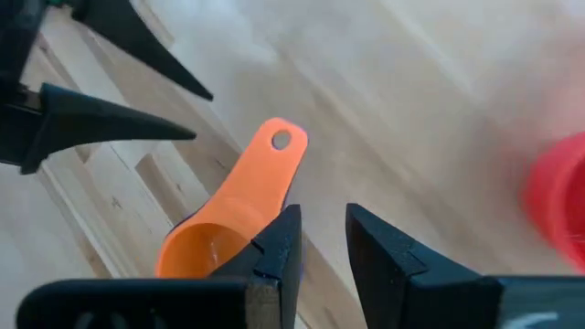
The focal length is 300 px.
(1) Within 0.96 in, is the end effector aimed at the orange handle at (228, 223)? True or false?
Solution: false
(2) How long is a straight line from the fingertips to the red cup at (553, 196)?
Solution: The red cup at (553, 196) is 10.8 cm away.
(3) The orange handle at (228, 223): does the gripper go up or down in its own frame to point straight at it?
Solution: Shift down.
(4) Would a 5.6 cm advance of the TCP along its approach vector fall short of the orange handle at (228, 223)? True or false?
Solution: false
